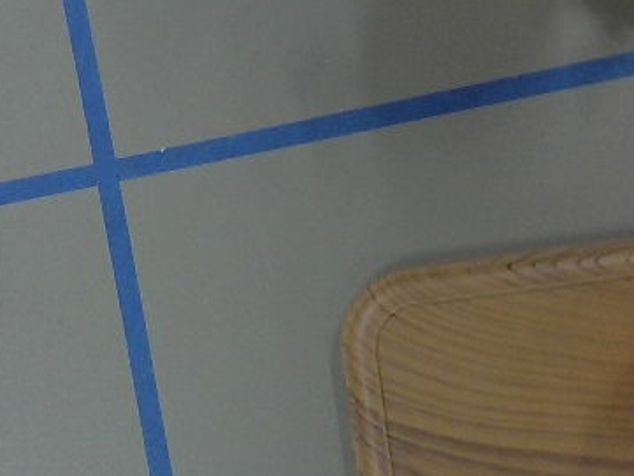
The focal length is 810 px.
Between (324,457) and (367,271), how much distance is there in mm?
84

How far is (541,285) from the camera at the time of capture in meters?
0.343

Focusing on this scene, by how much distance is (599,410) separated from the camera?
1.123ft

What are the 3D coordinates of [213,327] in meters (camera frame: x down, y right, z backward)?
(0.040, -0.046, -0.359)

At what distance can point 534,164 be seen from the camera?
35.6cm

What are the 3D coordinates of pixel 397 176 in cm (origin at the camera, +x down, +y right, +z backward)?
(-2.7, 3.5, -35.7)

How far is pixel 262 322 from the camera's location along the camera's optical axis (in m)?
0.359

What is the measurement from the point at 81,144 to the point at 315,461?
0.175 m

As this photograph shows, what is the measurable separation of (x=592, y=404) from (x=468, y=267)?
0.244 ft

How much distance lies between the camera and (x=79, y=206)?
1.184ft

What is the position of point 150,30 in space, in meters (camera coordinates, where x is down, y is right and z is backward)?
(-0.092, -0.074, -0.359)

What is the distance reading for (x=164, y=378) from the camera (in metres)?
0.360

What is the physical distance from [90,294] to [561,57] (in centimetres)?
22.9

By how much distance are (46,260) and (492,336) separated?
198 mm

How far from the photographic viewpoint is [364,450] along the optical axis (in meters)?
0.347

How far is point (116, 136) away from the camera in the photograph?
36.0 cm

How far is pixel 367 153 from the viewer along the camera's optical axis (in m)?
0.357

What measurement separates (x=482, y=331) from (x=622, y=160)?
0.094 meters
